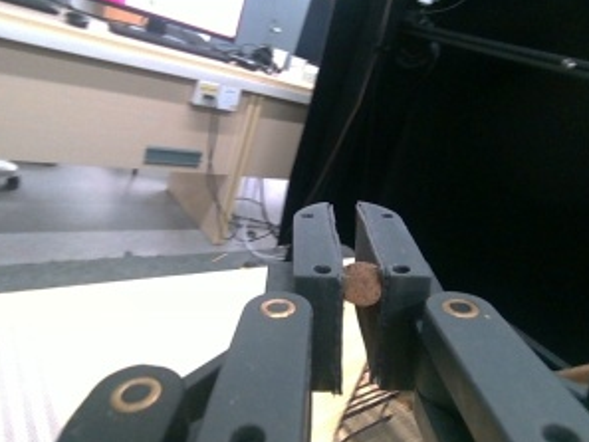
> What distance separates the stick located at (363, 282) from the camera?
8.4 centimeters
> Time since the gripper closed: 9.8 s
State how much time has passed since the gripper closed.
9.8 seconds have passed since the gripper closed.
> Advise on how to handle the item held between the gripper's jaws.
Keep a steady, moderate grip on the round brown item so it doesn't slip out or get crushed.
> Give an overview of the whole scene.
A dark two-jawed gripper holds a small round brown item above a pale surface. Behind it on the left is a desk with a screen and cables, and black material fills most of the right side.
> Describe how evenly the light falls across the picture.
The left side is brightly lit, while the right side is very dark.
